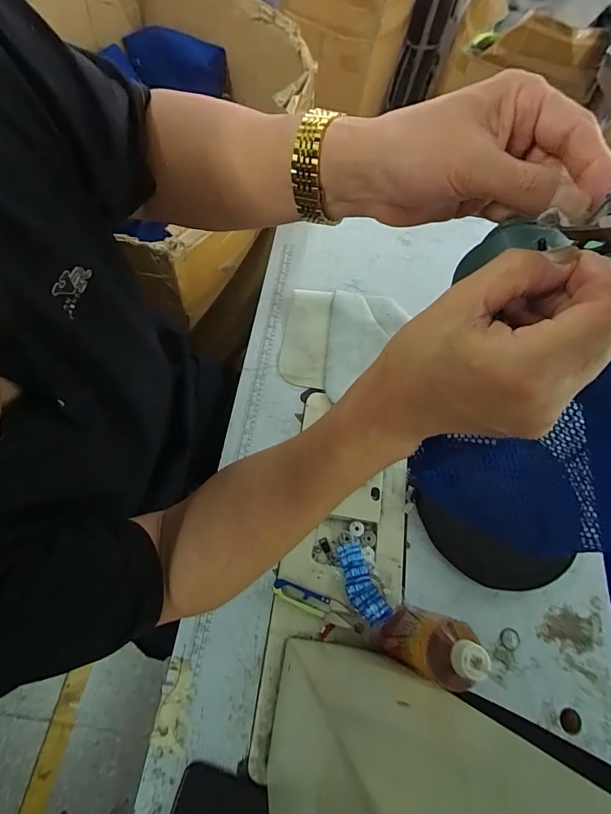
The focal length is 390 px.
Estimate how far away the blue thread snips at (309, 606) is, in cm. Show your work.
Edge pixels: (274, 584), (354, 624)
Physical span ~ 12.0 cm
Apparent span = sqrt((354 - 274)**2 + (624 - 584)**2) = 89 px
Distance from the camera = focal length * physical span / apparent span = 390 * 12.0 / 89 = 52.6 cm
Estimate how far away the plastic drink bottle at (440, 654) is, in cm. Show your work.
Edge pixels: (388, 620), (488, 674)
Physical span ~ 12.4 cm
Apparent span = sqrt((488 - 388)**2 + (674 - 620)**2) = 114 px
Distance from the camera = focal length * physical span / apparent span = 390 * 12.4 / 114 = 42.4 cm
